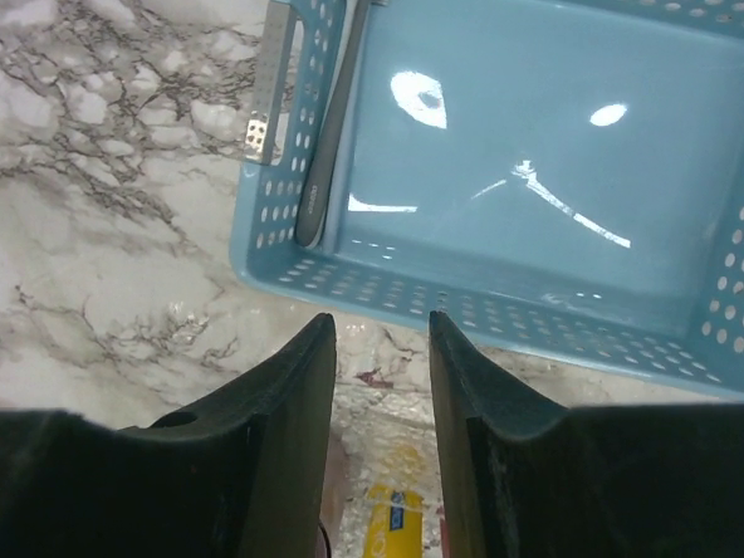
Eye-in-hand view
Distance of the toothbrush handle seen at (314, 199) from the gripper fingertips? Reply in plain English. From the end effector fingertips to the toothbrush handle seen at (314, 199) it is 7.2 inches.
